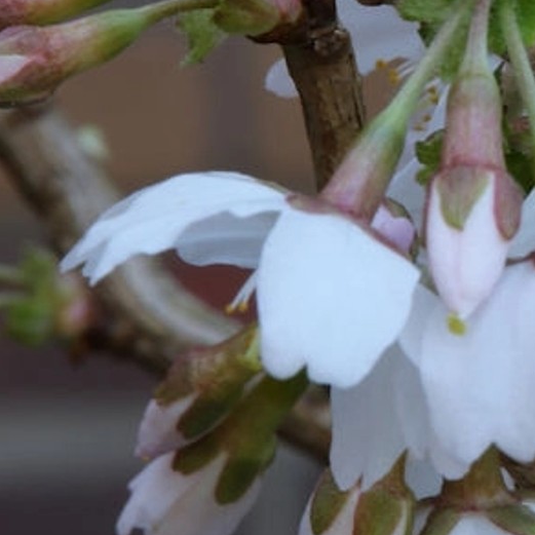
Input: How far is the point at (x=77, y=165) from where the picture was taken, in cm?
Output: I'd say 32.9 cm.
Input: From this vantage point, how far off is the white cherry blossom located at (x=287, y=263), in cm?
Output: It's about 21.4 cm away.
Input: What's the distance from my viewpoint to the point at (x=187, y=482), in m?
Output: Somewhere near 0.243 m.
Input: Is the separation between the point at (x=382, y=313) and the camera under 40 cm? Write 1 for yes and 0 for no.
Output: 1
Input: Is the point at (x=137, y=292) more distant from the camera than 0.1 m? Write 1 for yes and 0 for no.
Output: 1
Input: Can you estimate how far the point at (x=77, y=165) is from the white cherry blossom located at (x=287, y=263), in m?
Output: That's roughly 0.121 m.
